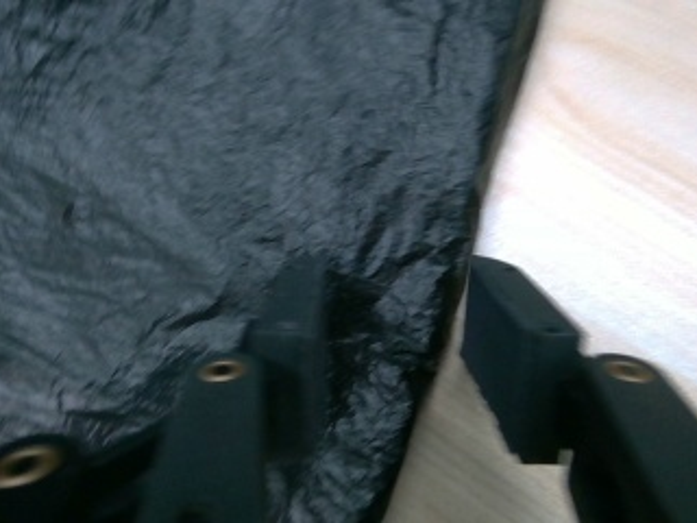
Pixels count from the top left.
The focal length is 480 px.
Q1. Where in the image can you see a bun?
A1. no bun in this image

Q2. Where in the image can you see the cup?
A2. not in frame

